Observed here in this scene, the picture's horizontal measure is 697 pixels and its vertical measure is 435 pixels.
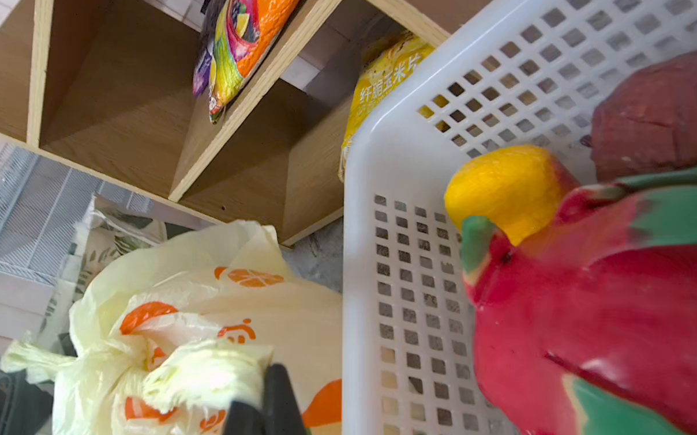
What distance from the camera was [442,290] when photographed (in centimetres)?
24.4

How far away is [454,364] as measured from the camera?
0.226m

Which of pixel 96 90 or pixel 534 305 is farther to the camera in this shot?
pixel 96 90

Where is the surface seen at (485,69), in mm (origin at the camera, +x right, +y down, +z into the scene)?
(69, -75, 220)

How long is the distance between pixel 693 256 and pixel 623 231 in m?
0.015

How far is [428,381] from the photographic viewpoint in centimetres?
21.5

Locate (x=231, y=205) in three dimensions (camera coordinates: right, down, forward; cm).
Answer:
(-14.5, -1.3, 45.8)

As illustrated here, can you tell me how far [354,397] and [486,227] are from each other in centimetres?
9.5

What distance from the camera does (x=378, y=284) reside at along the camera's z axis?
229mm

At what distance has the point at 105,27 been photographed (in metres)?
0.408

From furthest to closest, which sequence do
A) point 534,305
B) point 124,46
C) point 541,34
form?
point 124,46, point 541,34, point 534,305

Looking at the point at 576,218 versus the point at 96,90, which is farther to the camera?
the point at 96,90

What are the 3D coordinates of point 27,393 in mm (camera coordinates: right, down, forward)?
(-263, 139, 285)

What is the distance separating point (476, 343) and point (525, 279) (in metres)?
0.037

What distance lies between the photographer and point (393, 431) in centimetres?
19.7

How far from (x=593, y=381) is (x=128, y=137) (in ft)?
1.390

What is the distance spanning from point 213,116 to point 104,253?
253mm

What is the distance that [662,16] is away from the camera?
19.3 centimetres

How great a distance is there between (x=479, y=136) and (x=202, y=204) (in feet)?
1.008

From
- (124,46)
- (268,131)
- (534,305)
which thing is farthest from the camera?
(268,131)

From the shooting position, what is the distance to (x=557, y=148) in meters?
0.246

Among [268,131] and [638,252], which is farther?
[268,131]

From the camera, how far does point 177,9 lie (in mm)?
558
